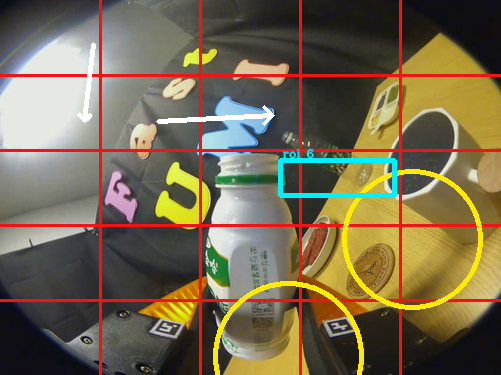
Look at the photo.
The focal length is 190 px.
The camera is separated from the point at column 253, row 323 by 86 mm.
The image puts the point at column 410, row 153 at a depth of 105 mm.
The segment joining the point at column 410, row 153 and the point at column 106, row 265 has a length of 1336 mm.
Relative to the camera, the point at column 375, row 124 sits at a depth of 429 mm.
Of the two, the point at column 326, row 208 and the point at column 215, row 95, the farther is the point at column 215, row 95.
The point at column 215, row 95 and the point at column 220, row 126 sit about 213 mm from each other.
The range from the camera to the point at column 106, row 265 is 807 mm.
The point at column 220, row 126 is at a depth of 840 mm.
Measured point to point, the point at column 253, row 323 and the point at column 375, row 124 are 579 mm apart.
